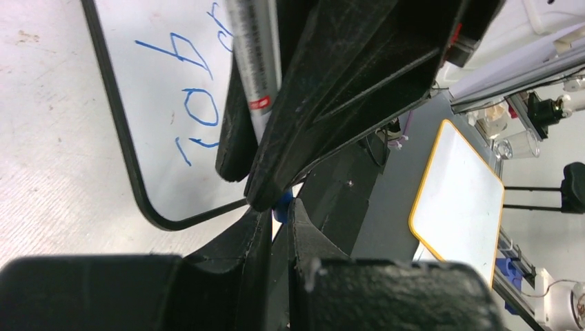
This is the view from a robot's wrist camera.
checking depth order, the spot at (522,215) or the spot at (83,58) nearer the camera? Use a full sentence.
The nearer to the camera, of the spot at (522,215) and the spot at (83,58), is the spot at (83,58).
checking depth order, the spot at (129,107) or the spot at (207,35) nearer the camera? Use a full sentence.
The nearer to the camera, of the spot at (129,107) and the spot at (207,35), is the spot at (129,107).
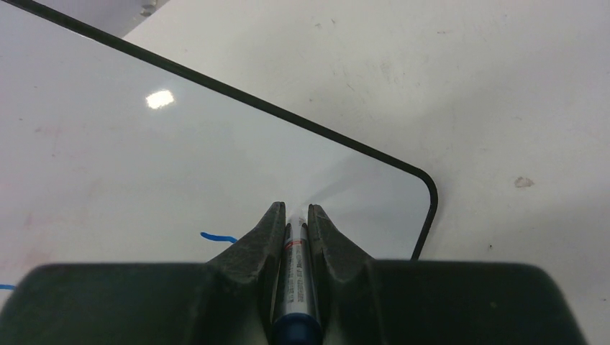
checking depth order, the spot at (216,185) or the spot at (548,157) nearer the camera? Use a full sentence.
The nearer to the camera, of the spot at (216,185) and the spot at (548,157), is the spot at (216,185).
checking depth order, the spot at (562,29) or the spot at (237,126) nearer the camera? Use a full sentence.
The nearer to the camera, of the spot at (562,29) and the spot at (237,126), is the spot at (237,126).
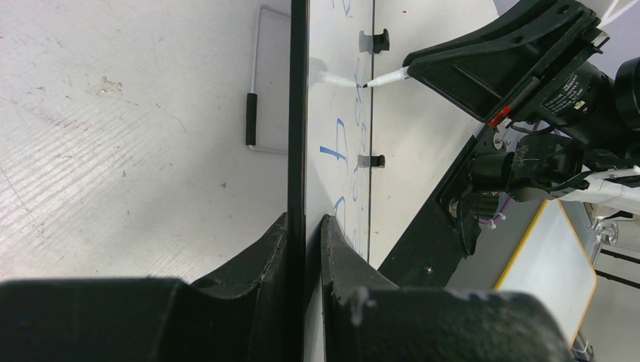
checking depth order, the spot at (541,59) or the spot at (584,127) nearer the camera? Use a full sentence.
The nearer to the camera, of the spot at (541,59) and the spot at (584,127), is the spot at (541,59).
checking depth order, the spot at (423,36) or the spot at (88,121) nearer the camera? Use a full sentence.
The nearer to the camera, of the spot at (423,36) and the spot at (88,121), is the spot at (88,121).
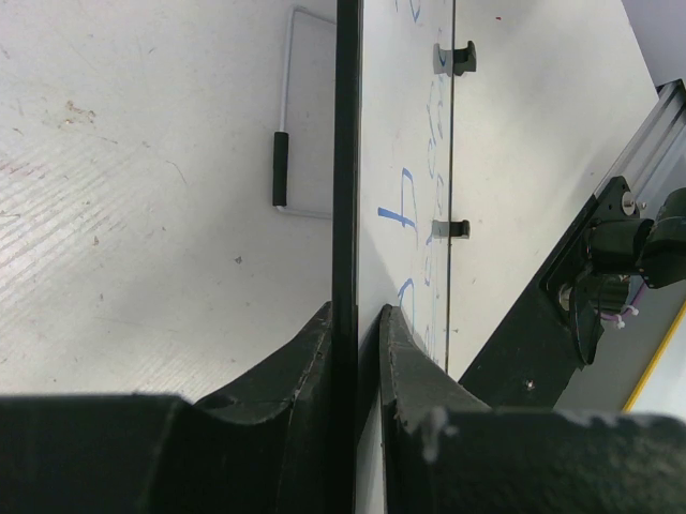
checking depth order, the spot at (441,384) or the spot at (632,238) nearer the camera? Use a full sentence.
The nearer to the camera, of the spot at (441,384) and the spot at (632,238), is the spot at (441,384).
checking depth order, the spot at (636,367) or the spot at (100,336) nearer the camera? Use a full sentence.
The nearer to the camera, of the spot at (636,367) and the spot at (100,336), is the spot at (100,336).
